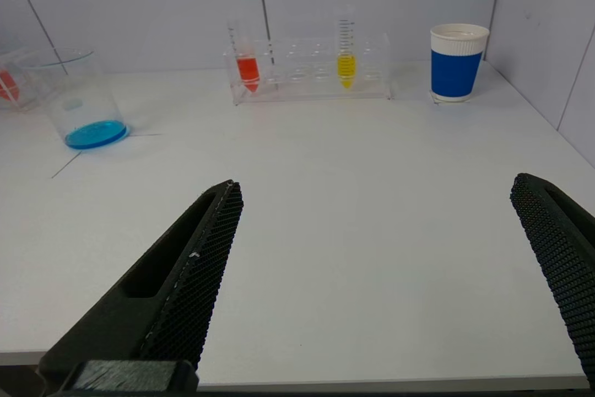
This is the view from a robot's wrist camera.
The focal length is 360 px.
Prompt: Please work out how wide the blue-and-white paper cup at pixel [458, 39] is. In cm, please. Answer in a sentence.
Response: The blue-and-white paper cup at pixel [458, 39] is approximately 6.2 cm in width.

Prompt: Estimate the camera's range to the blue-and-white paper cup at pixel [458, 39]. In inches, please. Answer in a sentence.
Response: In camera coordinates, the blue-and-white paper cup at pixel [458, 39] has a depth of 17.9 in.

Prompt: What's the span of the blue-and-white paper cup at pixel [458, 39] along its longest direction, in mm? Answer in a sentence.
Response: The maximum extent of the blue-and-white paper cup at pixel [458, 39] is roughly 107 mm.

